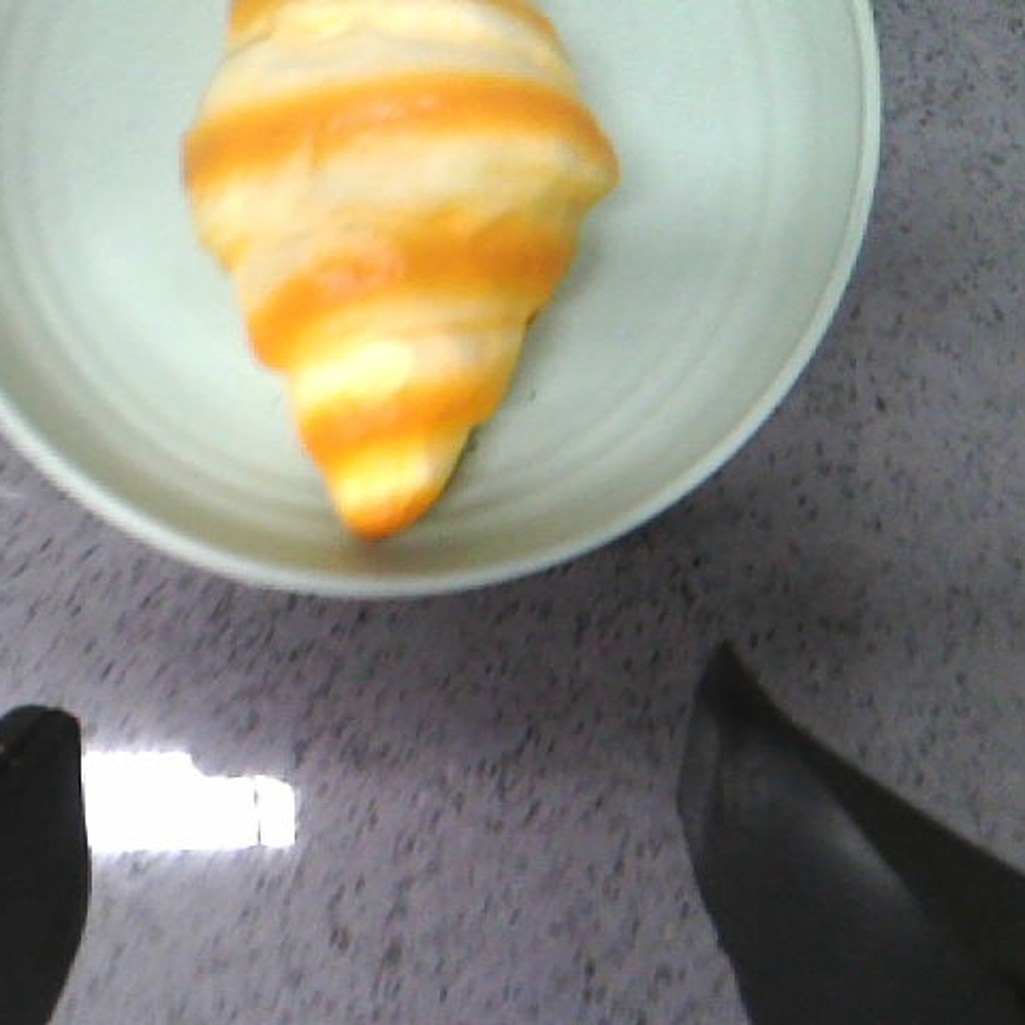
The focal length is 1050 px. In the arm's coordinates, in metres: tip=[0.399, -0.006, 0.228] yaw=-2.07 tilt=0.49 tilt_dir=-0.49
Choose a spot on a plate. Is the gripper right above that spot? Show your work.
Plate: at (73, 297)
Going straight down, the gripper lands at: (385, 702)
Error right in the image ≈ -0.065 m
Error up in the image ≈ 0.088 m
Image right, in the arm's axes = (cos(yaw), sin(yaw)) = (cos(-2.07), sin(-2.07)) = (-0.479, -0.878)
Image up, in the arm's axes = (-sin(yaw), cos(yaw)) = (0.878, -0.479)
Move = error right · image right + error up · image up = -0.065 · (-0.479, -0.878) + 0.088 · (0.878, -0.479) = (0.108, 0.015) m
Goal = tip + move = (0.399, -0.006) + (0.108, 0.015) = (0.507, 0.009) m
Distance to move = √(0.108² + 0.015²) = 0.109 m
Lined up (within 0.02 m)? 0.109 ≥ 0.02, so no
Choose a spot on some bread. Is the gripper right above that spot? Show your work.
Bread: at (400, 161)
Going straight down, the gripper lands at: (385, 702)
Error right in the image ≈ 0.005 m
Error up in the image ≈ 0.097 m
Image right, in the arm's axes = (cos(yaw), sin(yaw)) = (cos(-2.07), sin(-2.07)) = (-0.479, -0.878)
Image up, in the arm's axes = (-sin(yaw), cos(yaw)) = (0.878, -0.479)
Move = error right · image right + error up · image up = 0.005 · (-0.479, -0.878) + 0.097 · (0.878, -0.479) = (0.083, -0.051) m
Goal = tip + move = (0.399, -0.006) + (0.083, -0.051) = (0.482, -0.057) m
Distance to move = √(0.083² + (-0.051)²) = 0.097 m
Lined up (within 0.02 m)? 0.097 ≥ 0.02, so no
